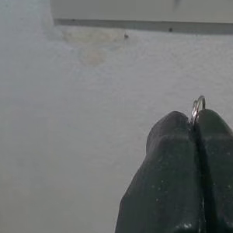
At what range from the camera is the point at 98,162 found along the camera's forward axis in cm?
42.8

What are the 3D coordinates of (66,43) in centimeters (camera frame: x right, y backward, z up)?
(-5.6, -36.8, 8.4)

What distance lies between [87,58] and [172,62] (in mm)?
100

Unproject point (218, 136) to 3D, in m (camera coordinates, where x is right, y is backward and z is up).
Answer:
(0.025, -0.074, -0.005)

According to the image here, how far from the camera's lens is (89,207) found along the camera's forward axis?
475mm

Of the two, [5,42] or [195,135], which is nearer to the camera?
[195,135]

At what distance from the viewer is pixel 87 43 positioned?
0.356m

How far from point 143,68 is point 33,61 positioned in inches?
5.69

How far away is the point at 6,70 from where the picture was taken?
42.9 centimetres

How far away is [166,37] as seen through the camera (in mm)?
311

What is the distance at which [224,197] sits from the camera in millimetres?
59

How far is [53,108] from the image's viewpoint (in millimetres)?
421

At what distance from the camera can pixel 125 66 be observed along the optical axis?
34.7 centimetres

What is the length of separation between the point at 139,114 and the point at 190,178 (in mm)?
303

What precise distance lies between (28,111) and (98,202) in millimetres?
160

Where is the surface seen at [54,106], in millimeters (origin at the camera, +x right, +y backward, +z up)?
(-78, -419, 14)

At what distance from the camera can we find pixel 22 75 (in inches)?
16.57

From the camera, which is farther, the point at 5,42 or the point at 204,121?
the point at 5,42

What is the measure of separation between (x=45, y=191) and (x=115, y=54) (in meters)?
0.262

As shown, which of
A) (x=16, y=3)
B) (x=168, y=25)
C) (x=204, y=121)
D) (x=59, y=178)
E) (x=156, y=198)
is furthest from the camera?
(x=59, y=178)

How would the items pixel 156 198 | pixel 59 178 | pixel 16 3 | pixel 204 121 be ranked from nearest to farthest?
1. pixel 156 198
2. pixel 204 121
3. pixel 16 3
4. pixel 59 178

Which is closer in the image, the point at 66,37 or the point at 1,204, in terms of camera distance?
the point at 66,37

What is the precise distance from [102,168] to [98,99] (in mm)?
101
